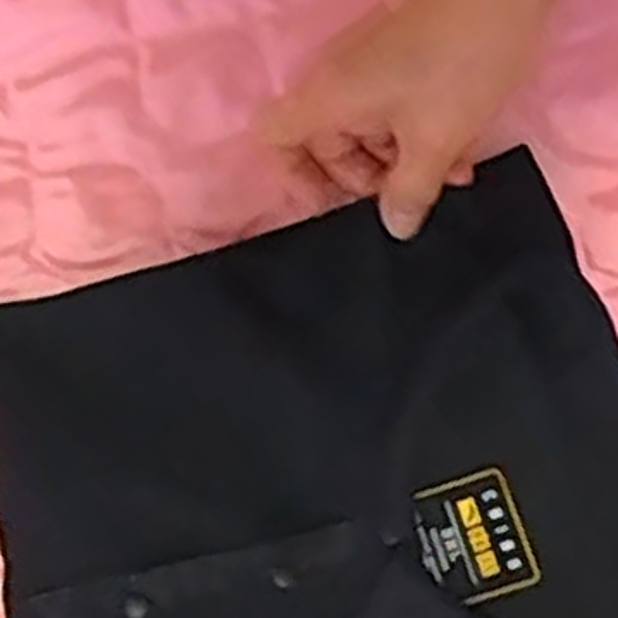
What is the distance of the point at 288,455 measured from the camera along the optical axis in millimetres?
462

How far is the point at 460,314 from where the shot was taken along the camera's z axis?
457 millimetres

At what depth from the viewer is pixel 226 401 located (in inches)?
18.66

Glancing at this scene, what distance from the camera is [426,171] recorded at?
0.44 m

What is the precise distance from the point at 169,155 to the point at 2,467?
0.501 feet

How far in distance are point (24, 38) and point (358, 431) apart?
0.24 m

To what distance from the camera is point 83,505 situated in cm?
45.9

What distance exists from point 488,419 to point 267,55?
0.627ft

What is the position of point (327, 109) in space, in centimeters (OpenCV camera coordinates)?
(0.7, -7.3, 44.4)

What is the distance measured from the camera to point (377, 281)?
48.1 cm

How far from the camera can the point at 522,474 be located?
45.4 centimetres

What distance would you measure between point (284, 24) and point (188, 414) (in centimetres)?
18.1

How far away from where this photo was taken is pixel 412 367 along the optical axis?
1.517 feet

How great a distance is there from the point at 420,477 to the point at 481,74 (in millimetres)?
153

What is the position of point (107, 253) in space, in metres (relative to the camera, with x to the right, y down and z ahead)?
(-0.086, -0.023, 0.512)

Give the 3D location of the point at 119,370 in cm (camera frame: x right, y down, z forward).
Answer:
(-7.7, 2.5, 48.5)

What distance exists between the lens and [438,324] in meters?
0.46
